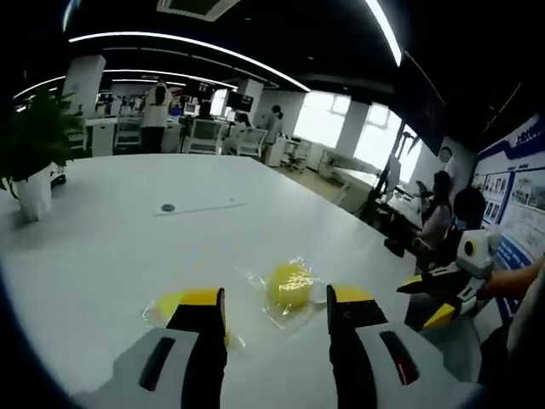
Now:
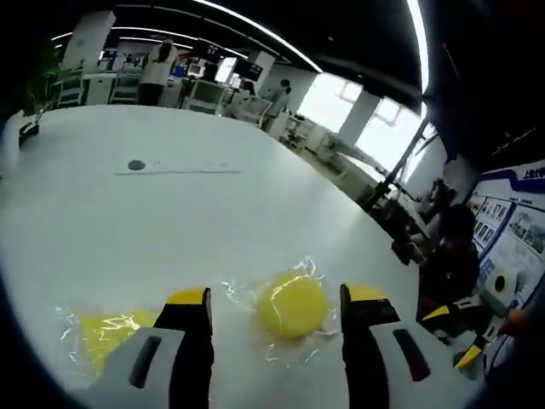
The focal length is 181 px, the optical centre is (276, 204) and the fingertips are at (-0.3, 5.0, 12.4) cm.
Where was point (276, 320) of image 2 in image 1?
[279, 292]
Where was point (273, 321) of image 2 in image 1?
[277, 293]
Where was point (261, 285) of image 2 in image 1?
[268, 276]
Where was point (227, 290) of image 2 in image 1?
[247, 278]
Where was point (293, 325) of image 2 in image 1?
[293, 299]
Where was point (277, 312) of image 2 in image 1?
[280, 290]
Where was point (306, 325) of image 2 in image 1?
[302, 298]
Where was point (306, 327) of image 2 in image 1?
[303, 299]
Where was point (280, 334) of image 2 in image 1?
[284, 305]
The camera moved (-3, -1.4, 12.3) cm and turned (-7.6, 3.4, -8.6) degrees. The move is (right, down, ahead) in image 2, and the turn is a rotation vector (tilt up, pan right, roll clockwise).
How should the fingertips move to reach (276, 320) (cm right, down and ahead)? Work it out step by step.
Match in image 1: (279, 292)
Lens distortion: too large to triangulate
Depth by eye ≈ 15.1 cm
Right of the camera ≈ 0.0 cm
Down from the camera ≈ 11.4 cm
Offset = (right, down, depth) - fingertips = (0.0, 11.4, 15.1) - (-0.3, 5.0, 12.4) = (0.3, 6.4, 2.7) cm
Between the fingers? no
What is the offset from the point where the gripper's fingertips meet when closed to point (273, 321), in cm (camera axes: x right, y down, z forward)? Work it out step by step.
Match in image 1: (277, 293)
Lens distortion: too large to triangulate
Depth by eye ≈ 15.1 cm
Right of the camera ≈ -0.2 cm
Down from the camera ≈ 11.5 cm
Offset = (right, down, depth) - fingertips = (-0.2, 11.5, 15.1) - (-0.3, 5.0, 12.4) = (0.1, 6.5, 2.7) cm
Between the fingers? no
